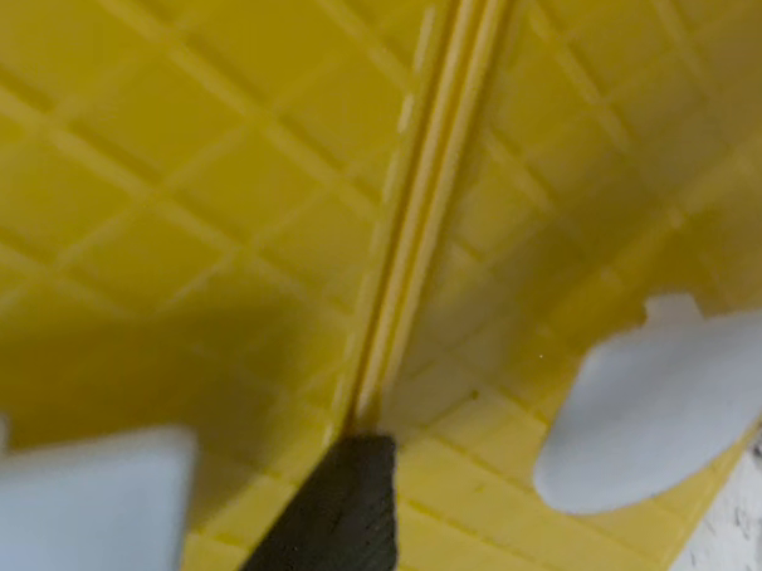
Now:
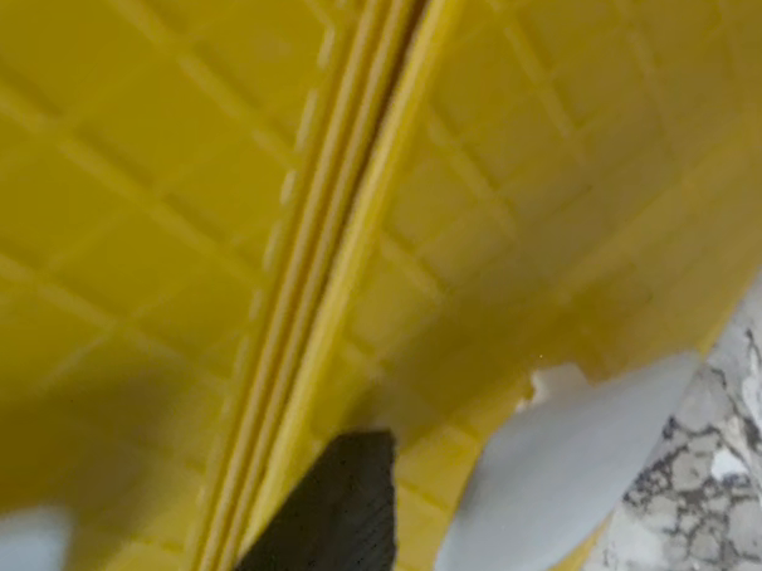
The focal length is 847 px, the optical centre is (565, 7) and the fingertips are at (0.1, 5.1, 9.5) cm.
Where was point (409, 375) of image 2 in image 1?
[517, 286]
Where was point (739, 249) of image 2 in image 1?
out of view
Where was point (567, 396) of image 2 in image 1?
[679, 326]
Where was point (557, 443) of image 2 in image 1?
[665, 372]
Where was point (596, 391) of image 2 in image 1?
[711, 325]
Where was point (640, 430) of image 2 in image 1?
[761, 374]
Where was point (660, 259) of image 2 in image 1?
out of view
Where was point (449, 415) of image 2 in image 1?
[558, 332]
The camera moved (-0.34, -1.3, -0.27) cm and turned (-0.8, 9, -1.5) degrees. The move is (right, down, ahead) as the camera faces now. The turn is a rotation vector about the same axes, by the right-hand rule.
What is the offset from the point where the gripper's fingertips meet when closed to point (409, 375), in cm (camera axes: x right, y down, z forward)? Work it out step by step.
Same point in image 1: (517, 286)
Lens distortion: small
Without the rotation = (517, 286) rotated by (0.8, -9, 1.5) degrees = (374, 276)
Parallax in y = 276 − 375 = -99 px
Pixels from centre = 276 − 7 = 269 px
Depth = (focal length × move down − pixels from centre × move ahead) / parallax = (847 × (-1.3) − 269 × (-0.27)) / (-99) = (-1101.1 − (-72.63)) / (-99) = -1028.47 / (-99) = 10.4 cm
Right of the camera ≈ -1.9 cm
Down from the camera ≈ 4.2 cm
From the fingertips = (right, down, depth) − fingertips = (-1.9, 4.2, 10.4) − (0.1, 5.1, 9.5) = (-2.0, -0.9, 0.9) cm
If I closed now, would that point be between the fingertips? maybe
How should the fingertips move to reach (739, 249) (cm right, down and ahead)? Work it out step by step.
Same point in image 1: out of view, so can't triangulate
Depth ≈ 12.3 cm
Right of the camera ≈ 2.5 cm
Down from the camera ≈ 3.3 cm
From the fingertips = (right, down, depth) − fingertips = (2.5, 3.3, 12.3) − (0.1, 5.1, 9.5) = (2.4, -1.8, 2.8) cm
If I closed now, would that point be between the fingertips? no
